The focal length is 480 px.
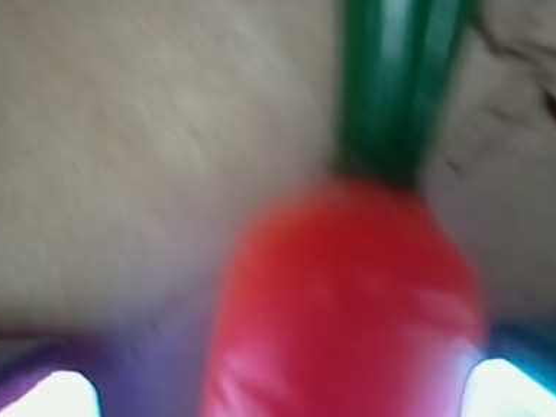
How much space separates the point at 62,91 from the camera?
2.66 inches

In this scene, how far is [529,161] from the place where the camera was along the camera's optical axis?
2.70 inches

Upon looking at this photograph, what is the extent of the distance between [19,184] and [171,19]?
0.108 ft

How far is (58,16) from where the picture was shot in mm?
67

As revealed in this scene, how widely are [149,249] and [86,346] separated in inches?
0.70

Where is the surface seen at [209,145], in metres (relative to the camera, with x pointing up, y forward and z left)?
(0.009, 0.068, 0.010)

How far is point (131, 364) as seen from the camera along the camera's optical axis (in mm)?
70

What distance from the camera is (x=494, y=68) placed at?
6.8 centimetres

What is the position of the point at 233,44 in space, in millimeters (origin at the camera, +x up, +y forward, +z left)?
(23, 67, 6)

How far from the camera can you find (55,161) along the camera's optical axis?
68 millimetres

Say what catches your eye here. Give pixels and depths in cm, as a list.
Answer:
- carrot (340, 343): 5.5 cm

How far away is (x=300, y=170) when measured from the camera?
6.8cm

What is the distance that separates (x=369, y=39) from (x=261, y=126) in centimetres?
1.9

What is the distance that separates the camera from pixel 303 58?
6.7 centimetres
